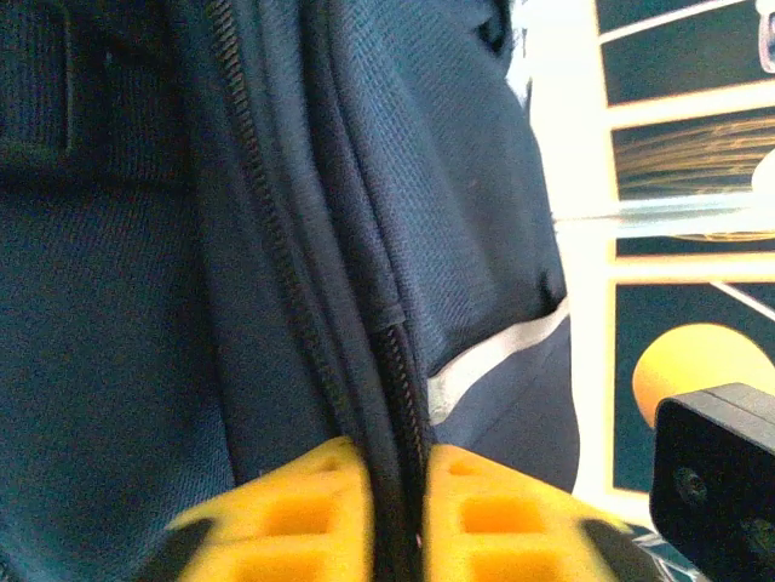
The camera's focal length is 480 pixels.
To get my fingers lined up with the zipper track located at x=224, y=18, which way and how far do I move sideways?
left: 2.6 centimetres
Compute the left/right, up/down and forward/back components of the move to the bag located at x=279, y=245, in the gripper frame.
left: 1.9 centimetres / up: 4.4 centimetres / forward: 0.6 centimetres
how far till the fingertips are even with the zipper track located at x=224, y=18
1.3 centimetres
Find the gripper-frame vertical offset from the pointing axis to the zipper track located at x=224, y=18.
up: 7.8 centimetres
